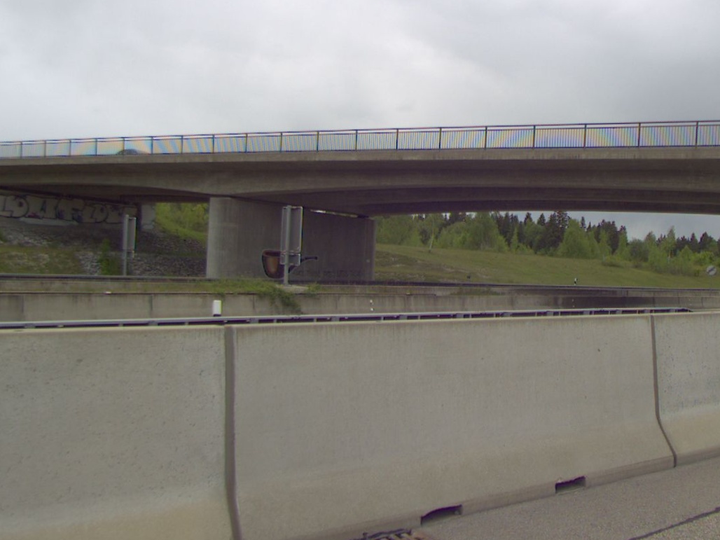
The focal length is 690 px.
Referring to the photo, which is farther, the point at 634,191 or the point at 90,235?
the point at 90,235

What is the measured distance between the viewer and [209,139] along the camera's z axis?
43460 mm

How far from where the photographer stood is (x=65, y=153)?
164ft

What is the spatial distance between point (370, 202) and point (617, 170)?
59.1ft

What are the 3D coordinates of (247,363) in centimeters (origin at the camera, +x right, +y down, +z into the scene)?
(-59, 48, 378)

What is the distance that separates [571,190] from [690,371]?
114 feet

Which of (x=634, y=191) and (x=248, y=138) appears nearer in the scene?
(x=634, y=191)

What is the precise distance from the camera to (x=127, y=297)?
860 inches

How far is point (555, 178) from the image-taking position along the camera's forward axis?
34.2 metres

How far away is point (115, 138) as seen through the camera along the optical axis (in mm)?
47387

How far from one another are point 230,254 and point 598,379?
4129cm

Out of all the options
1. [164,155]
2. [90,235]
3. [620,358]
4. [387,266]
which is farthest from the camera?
[387,266]

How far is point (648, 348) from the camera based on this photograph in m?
5.33

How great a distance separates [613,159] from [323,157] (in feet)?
52.0

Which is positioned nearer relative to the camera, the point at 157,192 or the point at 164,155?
the point at 164,155

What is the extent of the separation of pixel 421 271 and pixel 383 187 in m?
23.9

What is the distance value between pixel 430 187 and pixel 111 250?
21989mm

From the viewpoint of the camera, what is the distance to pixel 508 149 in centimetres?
3618

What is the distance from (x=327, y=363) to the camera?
400 centimetres

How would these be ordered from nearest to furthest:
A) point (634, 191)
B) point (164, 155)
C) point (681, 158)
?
1. point (681, 158)
2. point (634, 191)
3. point (164, 155)

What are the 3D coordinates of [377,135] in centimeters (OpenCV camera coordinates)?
(101, -693, 3730)

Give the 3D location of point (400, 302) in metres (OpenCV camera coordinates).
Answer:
(1.70, 1.29, 28.53)

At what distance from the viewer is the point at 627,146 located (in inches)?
1204
